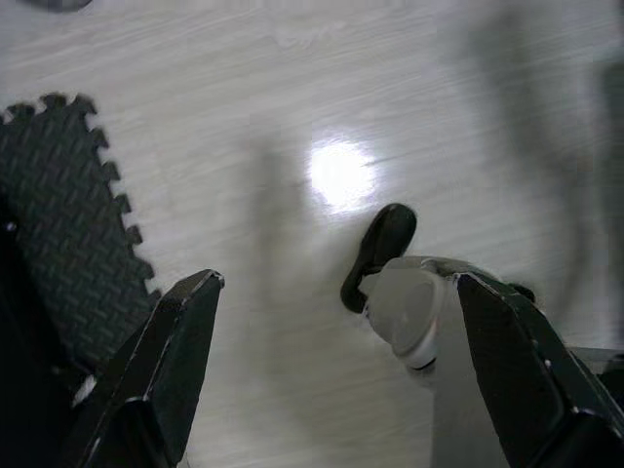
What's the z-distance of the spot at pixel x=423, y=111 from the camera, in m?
0.582 metres
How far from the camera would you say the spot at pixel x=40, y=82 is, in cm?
58.1 centimetres
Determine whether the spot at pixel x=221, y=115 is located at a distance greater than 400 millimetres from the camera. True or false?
true
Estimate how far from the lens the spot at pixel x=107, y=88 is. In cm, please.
58.5 centimetres
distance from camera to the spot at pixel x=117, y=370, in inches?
2.7 inches
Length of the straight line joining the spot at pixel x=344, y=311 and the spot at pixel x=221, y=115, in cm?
35.6 centimetres
